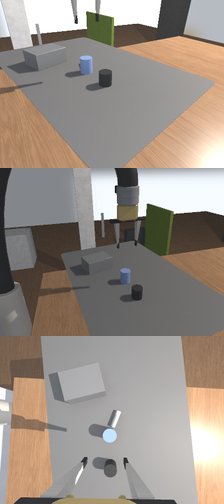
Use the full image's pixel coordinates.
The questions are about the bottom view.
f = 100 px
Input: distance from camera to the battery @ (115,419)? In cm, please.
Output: Maybe 28.7 centimetres.
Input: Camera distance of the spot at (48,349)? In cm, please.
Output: Roughly 30.3 centimetres.
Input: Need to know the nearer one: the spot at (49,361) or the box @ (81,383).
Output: The nearer one is the box @ (81,383).
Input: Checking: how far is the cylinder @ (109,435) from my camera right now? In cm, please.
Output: Approximately 25.4 centimetres.
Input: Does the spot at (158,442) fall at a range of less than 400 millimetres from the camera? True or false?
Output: True
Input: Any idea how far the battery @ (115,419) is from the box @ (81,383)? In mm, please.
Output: ~129 millimetres
